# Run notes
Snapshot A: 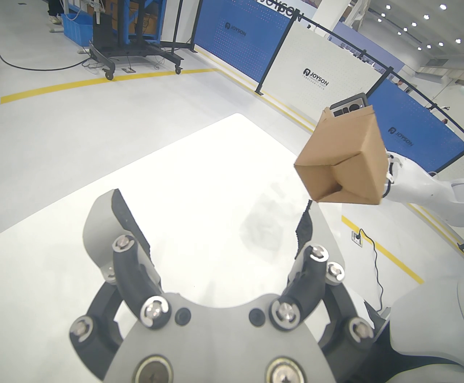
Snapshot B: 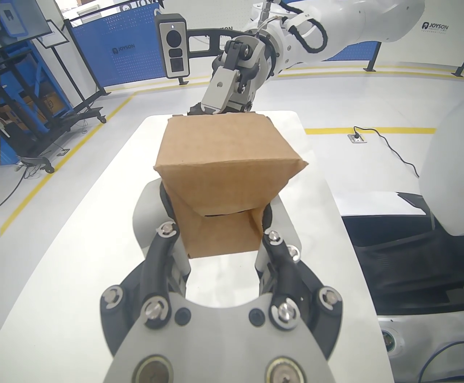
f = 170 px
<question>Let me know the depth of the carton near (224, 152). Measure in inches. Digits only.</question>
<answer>3.5</answer>
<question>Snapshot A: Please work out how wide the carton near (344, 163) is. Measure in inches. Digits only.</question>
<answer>4.3</answer>
